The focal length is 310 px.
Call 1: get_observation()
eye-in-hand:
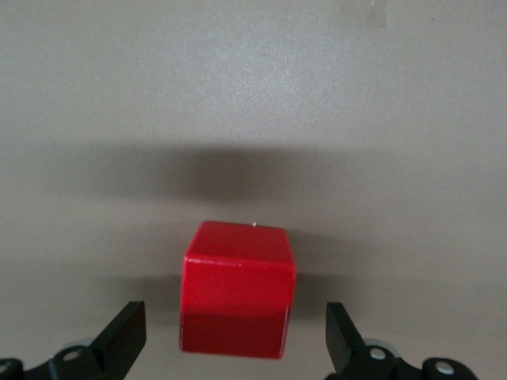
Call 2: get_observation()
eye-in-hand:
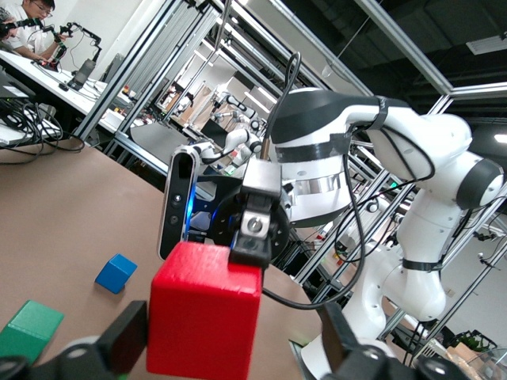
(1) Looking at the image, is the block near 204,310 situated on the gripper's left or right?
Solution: left
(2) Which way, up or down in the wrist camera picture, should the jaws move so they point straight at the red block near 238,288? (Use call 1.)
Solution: up
